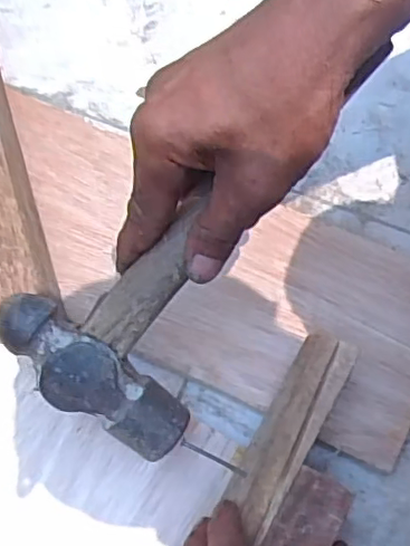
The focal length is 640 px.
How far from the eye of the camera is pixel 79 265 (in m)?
0.471

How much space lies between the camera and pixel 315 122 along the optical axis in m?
0.270

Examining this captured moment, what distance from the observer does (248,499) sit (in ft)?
1.165

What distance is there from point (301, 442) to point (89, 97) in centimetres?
33.2

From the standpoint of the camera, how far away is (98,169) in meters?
0.500

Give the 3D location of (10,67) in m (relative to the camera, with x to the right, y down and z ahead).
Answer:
(-0.158, -0.166, 0.553)

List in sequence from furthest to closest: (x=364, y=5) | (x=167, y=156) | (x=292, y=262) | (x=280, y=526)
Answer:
(x=292, y=262) > (x=280, y=526) > (x=167, y=156) > (x=364, y=5)

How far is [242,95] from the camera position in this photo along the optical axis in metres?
0.268

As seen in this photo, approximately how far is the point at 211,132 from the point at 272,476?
0.650 ft

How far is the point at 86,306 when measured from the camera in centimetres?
46.0

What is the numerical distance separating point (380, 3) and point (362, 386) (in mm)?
251

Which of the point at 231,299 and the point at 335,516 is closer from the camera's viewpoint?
the point at 335,516

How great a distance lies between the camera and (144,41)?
1.830ft

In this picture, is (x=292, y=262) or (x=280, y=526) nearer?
(x=280, y=526)

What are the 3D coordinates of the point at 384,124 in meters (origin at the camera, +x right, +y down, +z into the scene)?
(0.144, -0.117, 0.515)

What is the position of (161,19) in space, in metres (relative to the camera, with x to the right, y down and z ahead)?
(-0.036, -0.212, 0.566)

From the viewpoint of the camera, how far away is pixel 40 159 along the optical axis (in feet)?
1.660

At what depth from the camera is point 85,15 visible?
0.567 metres

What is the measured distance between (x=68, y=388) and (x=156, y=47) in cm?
32.6

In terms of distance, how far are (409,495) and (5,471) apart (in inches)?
10.47

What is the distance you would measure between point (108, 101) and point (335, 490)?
1.165ft

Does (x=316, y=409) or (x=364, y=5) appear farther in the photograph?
(x=316, y=409)

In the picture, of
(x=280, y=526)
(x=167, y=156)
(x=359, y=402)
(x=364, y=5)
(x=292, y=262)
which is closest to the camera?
(x=364, y=5)
